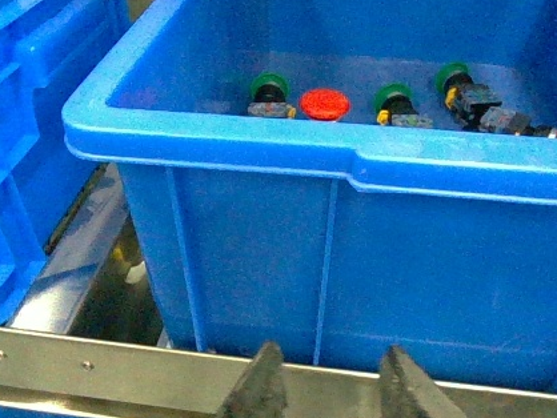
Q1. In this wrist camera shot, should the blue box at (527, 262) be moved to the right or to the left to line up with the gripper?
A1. Left.

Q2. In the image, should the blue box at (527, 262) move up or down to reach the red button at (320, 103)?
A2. Up.

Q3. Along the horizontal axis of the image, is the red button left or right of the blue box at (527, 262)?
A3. Left.

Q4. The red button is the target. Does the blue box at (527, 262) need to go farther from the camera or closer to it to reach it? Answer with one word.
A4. Farther.

